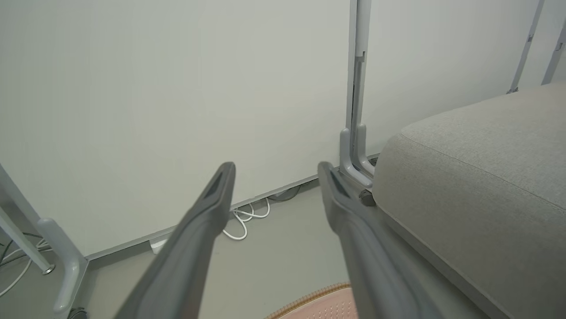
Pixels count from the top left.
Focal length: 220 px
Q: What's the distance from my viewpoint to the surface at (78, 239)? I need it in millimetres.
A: 603 millimetres, roughly.
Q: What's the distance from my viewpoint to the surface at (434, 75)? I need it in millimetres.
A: 891 millimetres, roughly.
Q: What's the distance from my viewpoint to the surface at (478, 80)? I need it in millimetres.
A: 1020 millimetres, roughly.
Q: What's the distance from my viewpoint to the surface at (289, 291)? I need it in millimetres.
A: 562 millimetres, roughly.
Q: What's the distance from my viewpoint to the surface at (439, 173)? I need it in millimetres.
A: 435 millimetres, roughly.
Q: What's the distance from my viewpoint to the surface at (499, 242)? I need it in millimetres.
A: 343 millimetres, roughly.
